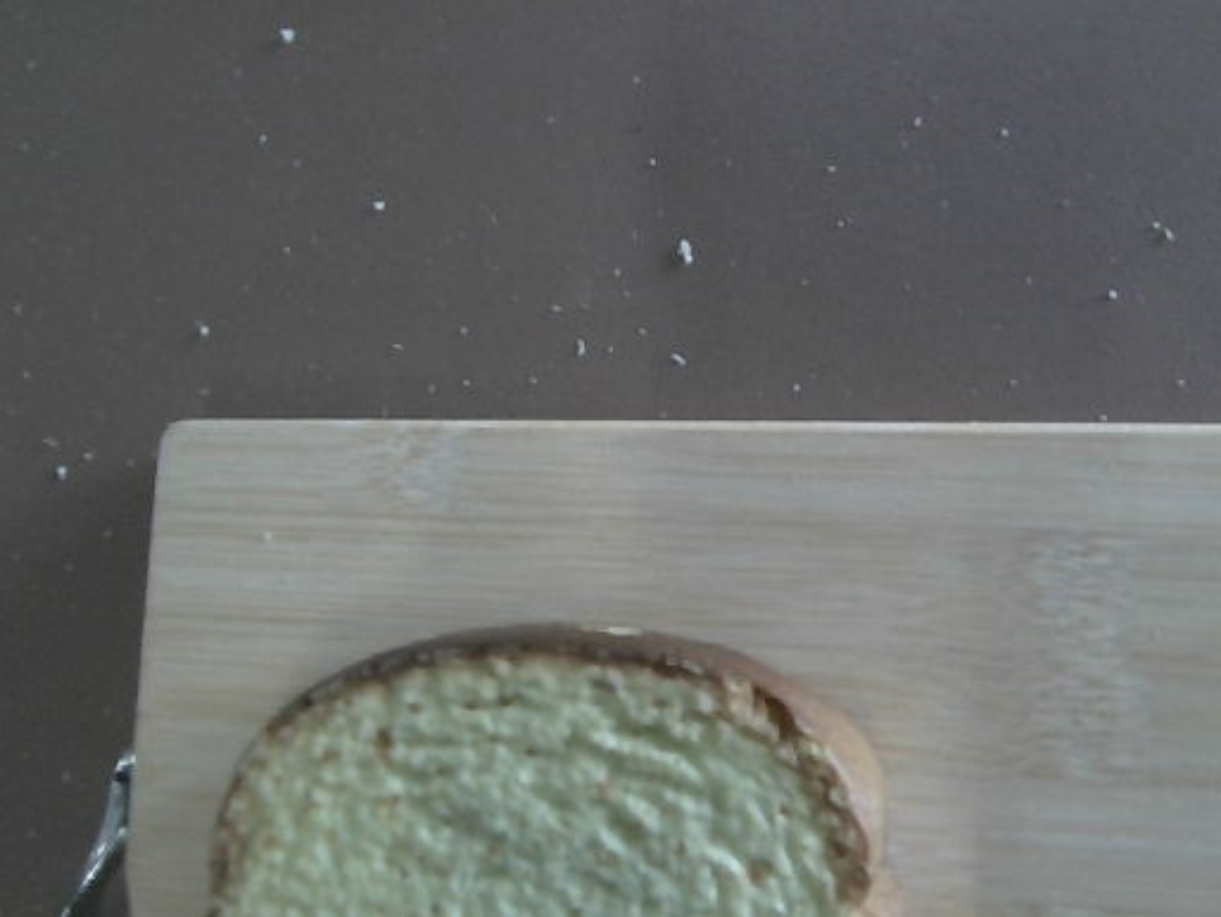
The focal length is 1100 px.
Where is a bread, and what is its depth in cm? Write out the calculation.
Pixel: (526, 856)
Edge pixels: (214, 835), (884, 835)
Size in the image = 884 - 214 = 670 px
Physical size ≈ 10.3 cm
Distance from the camera = focal length · physical size / size in the image = 1100 · 10.3 / 670 = 16.9 cm
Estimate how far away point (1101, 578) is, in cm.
17.2
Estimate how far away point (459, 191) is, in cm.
21.5
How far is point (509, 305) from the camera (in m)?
0.211
